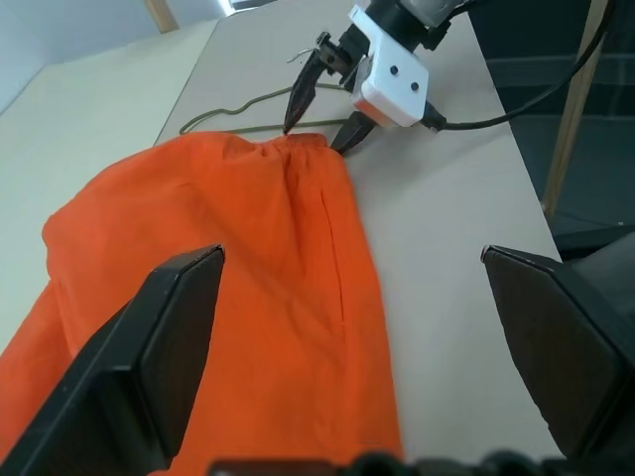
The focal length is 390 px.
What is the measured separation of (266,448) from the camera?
0.670 ft

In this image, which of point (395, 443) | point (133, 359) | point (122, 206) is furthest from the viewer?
point (122, 206)

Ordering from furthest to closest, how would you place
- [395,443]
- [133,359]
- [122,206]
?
1. [122,206]
2. [395,443]
3. [133,359]

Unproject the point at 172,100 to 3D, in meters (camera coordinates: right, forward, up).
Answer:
(-0.194, 0.540, 0.191)

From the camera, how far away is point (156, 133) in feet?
1.619

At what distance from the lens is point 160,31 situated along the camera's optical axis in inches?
29.86

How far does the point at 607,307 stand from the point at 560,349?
0.037 feet

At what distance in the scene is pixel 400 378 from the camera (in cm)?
22.4

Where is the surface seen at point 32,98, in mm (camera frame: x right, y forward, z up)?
(-518, 720, 259)

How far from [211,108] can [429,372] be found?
41.0 cm

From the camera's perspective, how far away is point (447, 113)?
34.9 centimetres

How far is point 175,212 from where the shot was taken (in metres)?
0.278

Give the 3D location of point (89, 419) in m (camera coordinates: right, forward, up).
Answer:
(-0.033, 0.058, -0.027)

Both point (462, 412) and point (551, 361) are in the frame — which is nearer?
point (551, 361)

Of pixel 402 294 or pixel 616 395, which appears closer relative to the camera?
pixel 616 395

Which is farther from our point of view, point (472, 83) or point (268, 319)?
point (472, 83)

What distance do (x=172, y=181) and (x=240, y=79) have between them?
0.277 m

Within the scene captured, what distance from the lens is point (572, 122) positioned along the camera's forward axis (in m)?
0.757

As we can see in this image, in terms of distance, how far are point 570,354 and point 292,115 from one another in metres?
0.304

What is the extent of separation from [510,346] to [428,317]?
15.4 cm

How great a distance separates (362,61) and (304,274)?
15.6cm

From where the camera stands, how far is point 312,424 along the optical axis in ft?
0.692

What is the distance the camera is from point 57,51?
0.787 meters
